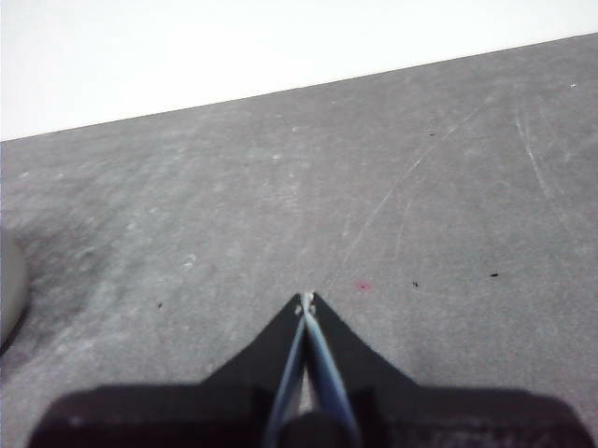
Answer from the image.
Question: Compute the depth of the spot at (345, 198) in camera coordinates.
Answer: 41.0 centimetres

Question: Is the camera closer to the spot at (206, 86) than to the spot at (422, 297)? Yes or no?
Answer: no

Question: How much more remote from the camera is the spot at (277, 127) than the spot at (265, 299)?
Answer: 29.2 centimetres

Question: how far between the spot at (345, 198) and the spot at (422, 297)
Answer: 15.1 centimetres

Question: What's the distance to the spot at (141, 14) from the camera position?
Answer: 70.9 centimetres

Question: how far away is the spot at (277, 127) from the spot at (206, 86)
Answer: 24.0 centimetres

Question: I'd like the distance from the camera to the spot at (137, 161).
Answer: 59.7 centimetres

